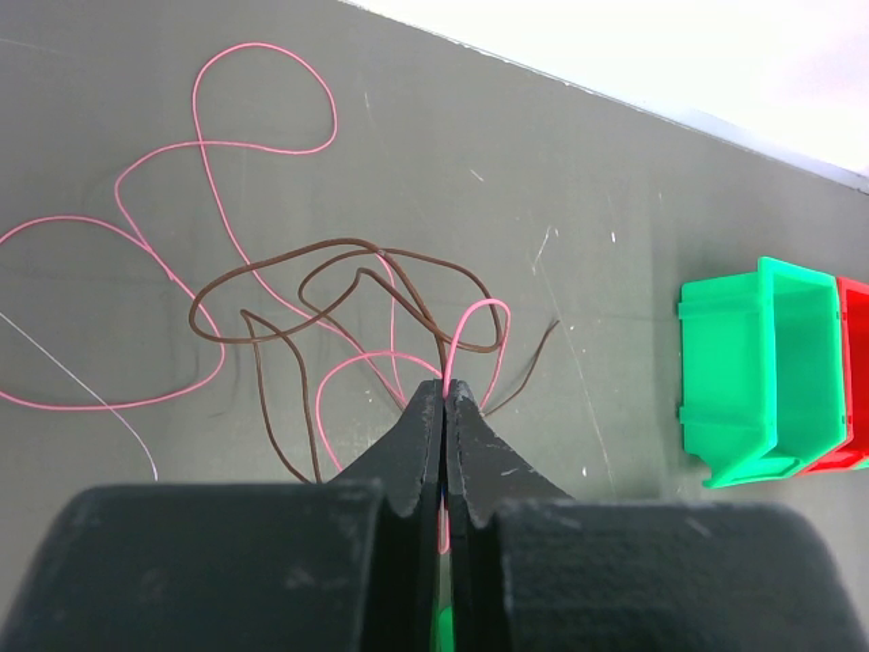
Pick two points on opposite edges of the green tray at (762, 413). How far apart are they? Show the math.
True size ~ 13.3 cm
Edge pixels: (683, 376), (842, 366)
Apparent size = sqrt((842 - 683)**2 + (376 - 366)**2) = 159 px
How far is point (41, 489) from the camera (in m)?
0.228
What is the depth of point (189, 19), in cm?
27.6
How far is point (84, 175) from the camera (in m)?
0.246
